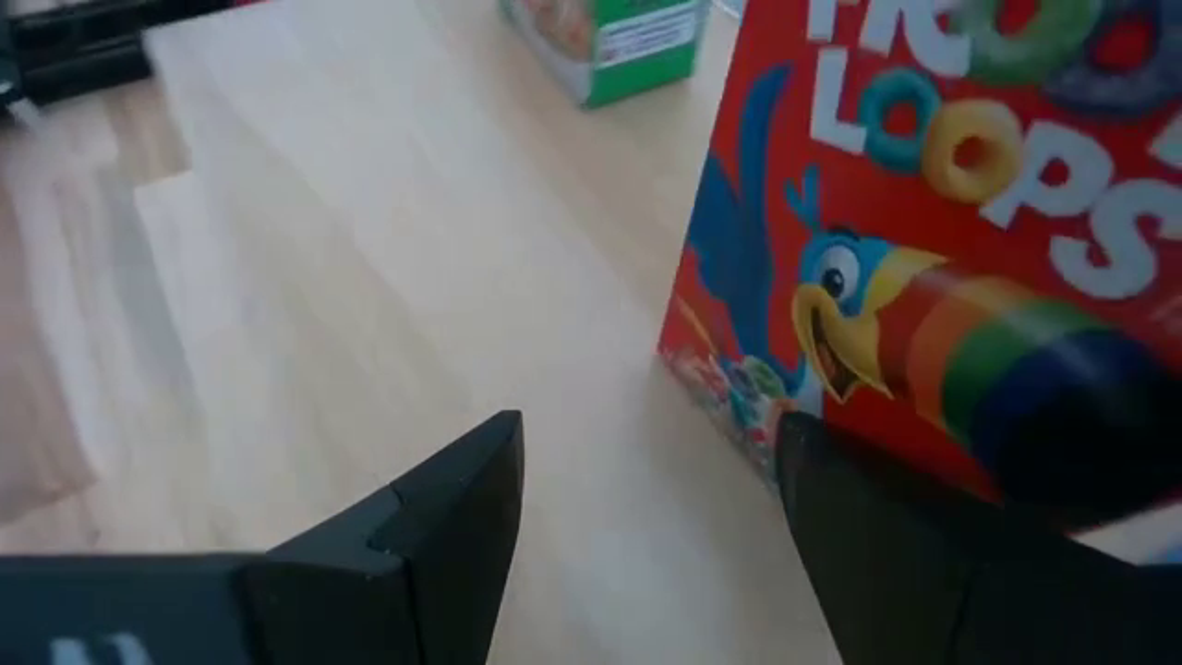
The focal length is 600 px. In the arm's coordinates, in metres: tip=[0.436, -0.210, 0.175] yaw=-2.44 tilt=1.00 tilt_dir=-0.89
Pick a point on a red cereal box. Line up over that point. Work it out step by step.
Red cereal box: at (926, 298)
Going straight down, the gripper lands at: (642, 495)
Error right in the picture: about 0.029 m
Error up in the picture: about -0.002 m
Picture right, in the arm's axes = (cos(yaw), sin(yaw)) = (cos(-2.44), sin(-2.44)) = (-0.764, -0.645)
Picture up, in the arm's axes = (-sin(yaw), cos(yaw)) = (0.645, -0.764)
Move = error right * picture right + error up * picture up = 0.029 * (-0.764, -0.645) + (-0.002) * (0.645, -0.764) = (-0.023, -0.017) m
Target = tip + move = (0.436, -0.210) + (-0.023, -0.017) = (0.413, -0.227) m
Distance to move = sqrt((-0.023)^2 + (-0.017)^2) = 0.029 m
Lined up before the move (within 0.02 m)? 0.029 >= 0.02, so no
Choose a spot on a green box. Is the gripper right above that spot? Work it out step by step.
Green box: at (614, 45)
Going straight down, the gripper lands at: (642, 495)
Error right in the picture: about -0.007 m
Error up in the picture: about 0.129 m
Picture right, in the arm's axes = (cos(yaw), sin(yaw)) = (cos(-2.44), sin(-2.44)) = (-0.764, -0.645)
Picture up, in the arm's axes = (-sin(yaw), cos(yaw)) = (0.645, -0.764)
Move = error right * picture right + error up * picture up = -0.007 * (-0.764, -0.645) + 0.129 * (0.645, -0.764) = (0.089, -0.094) m
Target = tip + move = (0.436, -0.210) + (0.089, -0.094) = (0.525, -0.304) m
Distance to move = sqrt(0.089^2 + (-0.094)^2) = 0.129 m
Lined up (within 0.02 m)? 0.129 >= 0.02, so no
